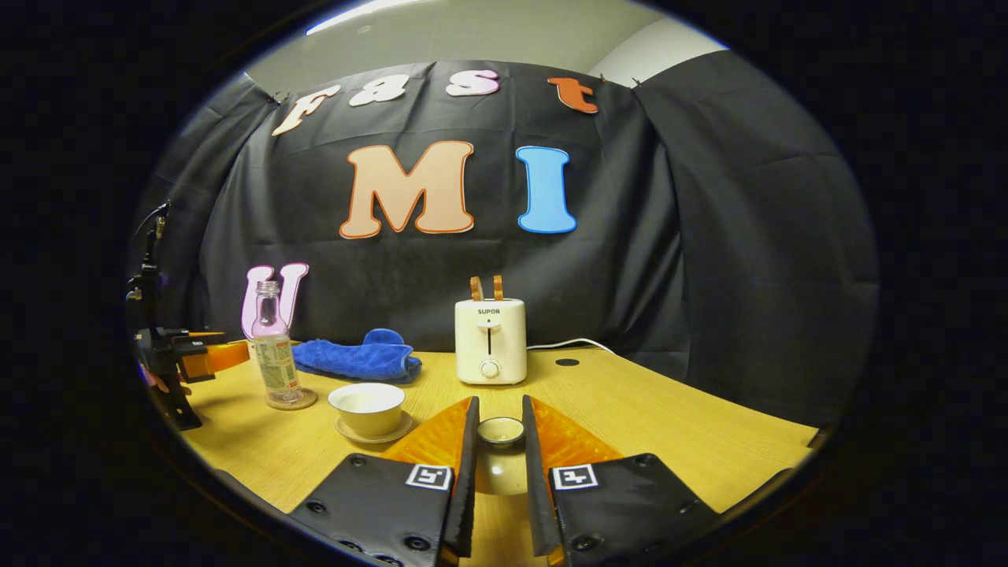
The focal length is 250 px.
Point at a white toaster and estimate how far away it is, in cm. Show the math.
Position in the image: (491, 353)
Opposite edges: (455, 342), (525, 341)
Size in the image = sqrt((525 - 455)**2 + (342 - 341)**2) = 70 px
Real size ~ 12.5 cm
Depth = focal length * real size / size in the image = 250 * 12.5 / 70 = 44.6 cm
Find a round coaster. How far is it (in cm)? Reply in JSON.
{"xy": [309, 396], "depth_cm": 27.9}
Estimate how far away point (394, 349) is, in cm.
47.3
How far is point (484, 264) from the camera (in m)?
0.68
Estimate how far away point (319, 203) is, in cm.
58.8
